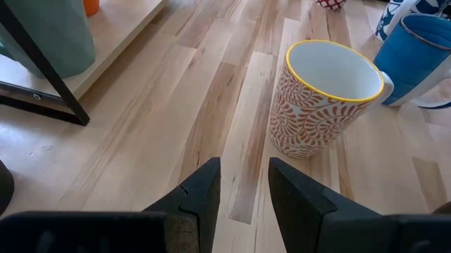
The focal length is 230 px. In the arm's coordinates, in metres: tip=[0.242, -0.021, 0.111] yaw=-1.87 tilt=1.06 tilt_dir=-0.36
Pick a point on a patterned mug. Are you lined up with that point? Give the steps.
Patterned mug: pixel (332, 83)
Spot straight below the gripper: (224, 239)
Error right in the picture: about 0.107 m
Error up in the picture: about 0.136 m
Picture right, in the arm's axes = (cos(yaw), sin(yaw)) = (cos(-1.87), sin(-1.87)) = (-0.295, -0.956)
Picture up, in the arm's axes = (-sin(yaw), cos(yaw)) = (0.956, -0.295)
Move = error right * picture right + error up * picture up = 0.107 * (-0.295, -0.956) + 0.136 * (0.956, -0.295) = (0.098, -0.142) m
Goal = tip + move = (0.242, -0.021) + (0.098, -0.142) = (0.340, -0.163) m
Length of the move = sqrt(0.098^2 + (-0.142)^2) = 0.173 m
Lined up (within 0.02 m)? 0.173 >= 0.02, so no
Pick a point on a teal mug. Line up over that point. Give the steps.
Teal mug: pixel (52, 20)
Spot straight below the gripper: (224, 239)
Error right in the picture: about -0.163 m
Error up in the picture: about 0.144 m
Picture right, in the arm's axes = (cos(yaw), sin(yaw)) = (cos(-1.87), sin(-1.87)) = (-0.295, -0.956)
Picture up, in the arm's axes = (-sin(yaw), cos(yaw)) = (0.956, -0.295)
Move = error right * picture right + error up * picture up = -0.163 * (-0.295, -0.956) + 0.144 * (0.956, -0.295) = (0.186, 0.113) m
Goal = tip + move = (0.242, -0.021) + (0.186, 0.113) = (0.428, 0.092) m
Length of the move = sqrt(0.186^2 + 0.113^2) = 0.218 m
Lined up to begin with (within 0.02 m)? 0.218 >= 0.02, so no
